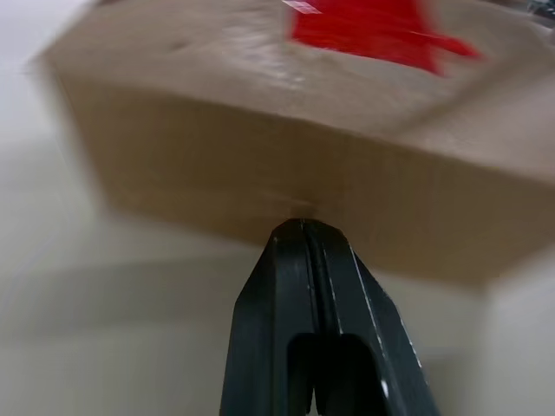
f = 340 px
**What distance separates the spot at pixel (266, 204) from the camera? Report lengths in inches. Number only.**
3.7

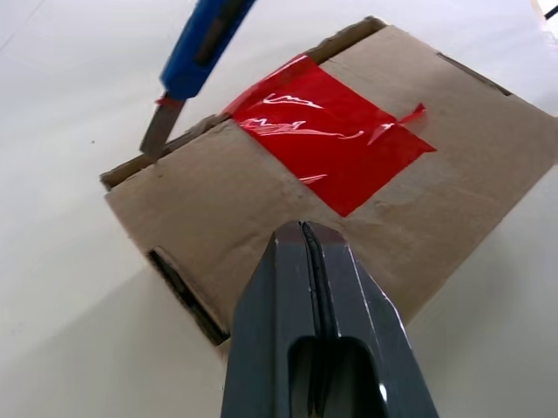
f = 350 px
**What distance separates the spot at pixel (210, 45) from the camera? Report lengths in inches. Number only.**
4.0

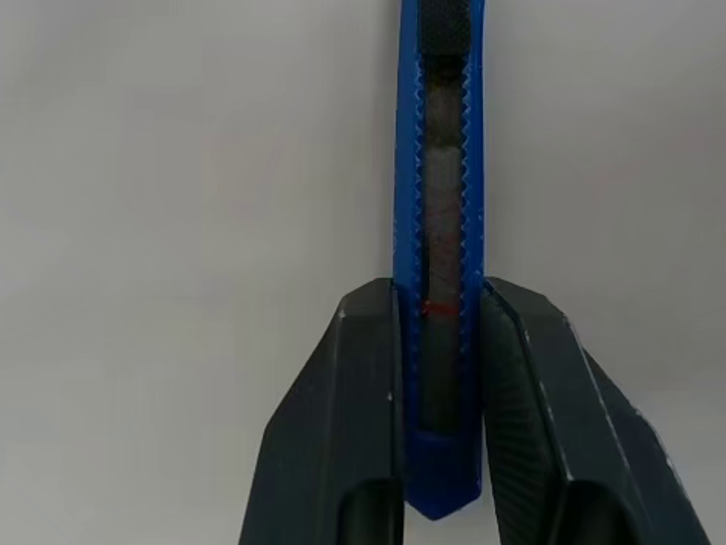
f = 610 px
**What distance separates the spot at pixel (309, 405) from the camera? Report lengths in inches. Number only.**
2.7

